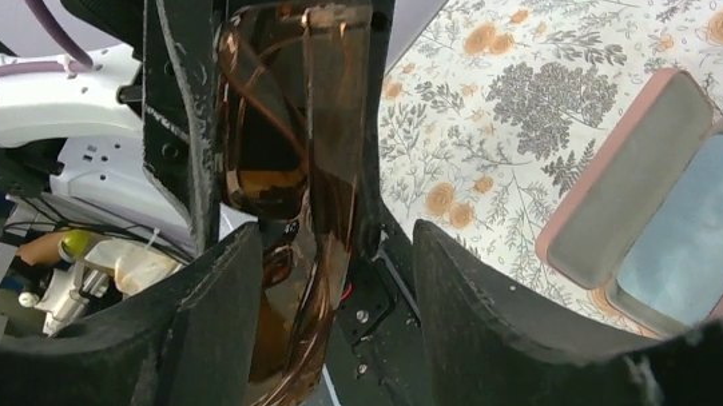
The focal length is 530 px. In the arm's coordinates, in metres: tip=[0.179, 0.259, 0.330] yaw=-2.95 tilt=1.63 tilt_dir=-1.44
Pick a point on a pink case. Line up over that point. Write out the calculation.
Pink case: pixel (600, 217)
Going straight down, the gripper lands at: (334, 234)
Offset right in the image ≈ 0.010 m
Offset up in the image ≈ 0.142 m
Image right, in the arm's axes = (cos(yaw), sin(yaw)) = (cos(-2.95), sin(-2.95)) = (-0.982, -0.190)
Image up, in the arm's axes = (-sin(yaw), cos(yaw)) = (0.190, -0.982)
Move = offset right × image right + offset up × image up = 0.010 × (-0.982, -0.190) + 0.142 × (0.190, -0.982) = (0.017, -0.141) m
Goal = tip + move = (0.179, 0.259) + (0.017, -0.141) = (0.196, 0.118) m
Length of the move = √(0.017² + (-0.141)²) = 0.142 m
Lined up already (within 0.02 m)? 0.142 ≥ 0.02, so no
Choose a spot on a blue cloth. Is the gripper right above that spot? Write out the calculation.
Blue cloth: pixel (680, 266)
Going straight down, the gripper lands at: (334, 234)
Offset right in the image ≈ 0.033 m
Offset up in the image ≈ 0.116 m (measured parallel to the ground, though from here the point appears below the landing spot)
Image right, in the arm's axes = (cos(yaw), sin(yaw)) = (cos(-2.95), sin(-2.95)) = (-0.982, -0.190)
Image up, in the arm's axes = (-sin(yaw), cos(yaw)) = (0.190, -0.982)
Move = offset right × image right + offset up × image up = 0.033 × (-0.982, -0.190) + 0.116 × (0.190, -0.982) = (-0.010, -0.120) m
Goal = tip + move = (0.179, 0.259) + (-0.010, -0.120) = (0.169, 0.139) m
Length of the move = √((-0.010)² + (-0.120)²) = 0.120 m
Lined up (within 0.02 m)? 0.120 ≥ 0.02, so no
